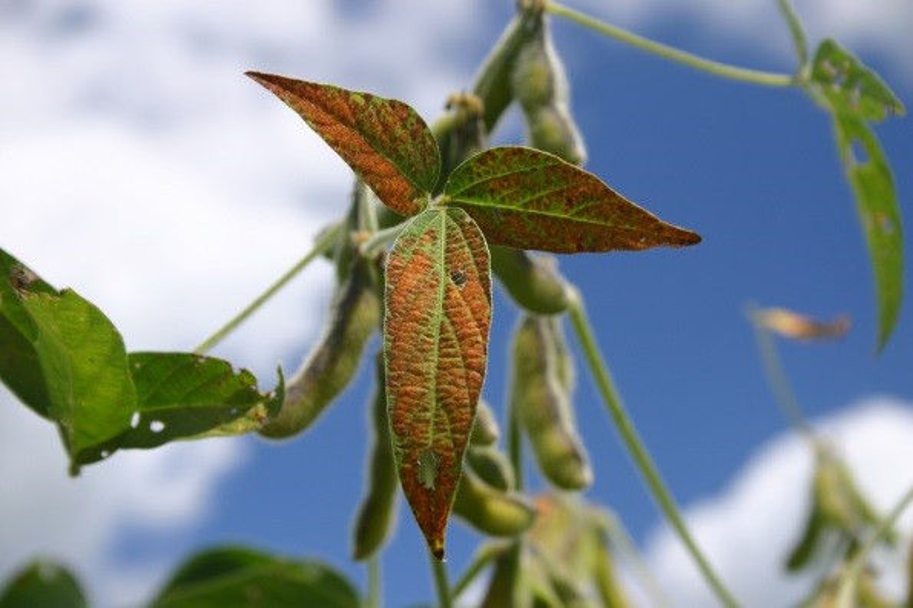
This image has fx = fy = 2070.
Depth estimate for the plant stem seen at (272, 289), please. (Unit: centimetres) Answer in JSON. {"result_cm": 47.0}
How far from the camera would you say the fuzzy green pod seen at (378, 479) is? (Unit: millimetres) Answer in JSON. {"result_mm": 464}
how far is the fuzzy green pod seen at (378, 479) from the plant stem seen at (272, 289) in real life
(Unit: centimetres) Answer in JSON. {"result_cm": 4.9}
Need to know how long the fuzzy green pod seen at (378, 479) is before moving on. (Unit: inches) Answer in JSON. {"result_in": 1.8}
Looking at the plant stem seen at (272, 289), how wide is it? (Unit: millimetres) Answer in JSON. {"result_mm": 2}
